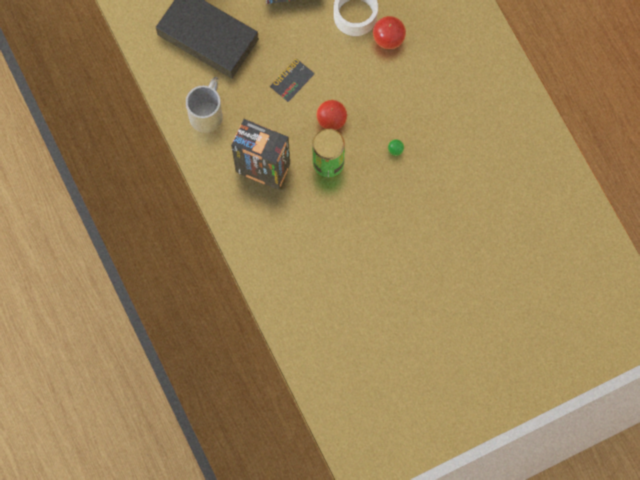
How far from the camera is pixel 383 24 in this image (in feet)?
12.048

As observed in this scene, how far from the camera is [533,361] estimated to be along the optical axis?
3537 mm

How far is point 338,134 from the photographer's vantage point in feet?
11.623

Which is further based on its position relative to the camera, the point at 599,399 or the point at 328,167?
the point at 328,167

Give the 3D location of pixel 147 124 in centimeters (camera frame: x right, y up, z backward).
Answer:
(-43.3, 29.0, -442.6)

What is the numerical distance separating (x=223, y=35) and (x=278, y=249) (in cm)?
46.9

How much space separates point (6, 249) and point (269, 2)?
3.395 feet

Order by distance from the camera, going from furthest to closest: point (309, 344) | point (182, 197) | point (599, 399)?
point (182, 197) → point (309, 344) → point (599, 399)

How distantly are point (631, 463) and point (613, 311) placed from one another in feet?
2.445

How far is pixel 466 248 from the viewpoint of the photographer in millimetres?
3603

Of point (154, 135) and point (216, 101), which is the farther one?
point (154, 135)

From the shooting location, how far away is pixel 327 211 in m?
3.626

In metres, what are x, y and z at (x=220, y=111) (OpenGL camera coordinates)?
(-0.205, 0.265, -3.627)

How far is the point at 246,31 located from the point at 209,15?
0.086 meters

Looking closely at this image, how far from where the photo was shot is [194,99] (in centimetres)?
365.1

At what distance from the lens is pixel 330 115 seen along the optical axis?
362.2 cm

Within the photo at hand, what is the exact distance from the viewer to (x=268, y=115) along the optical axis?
368.4 cm
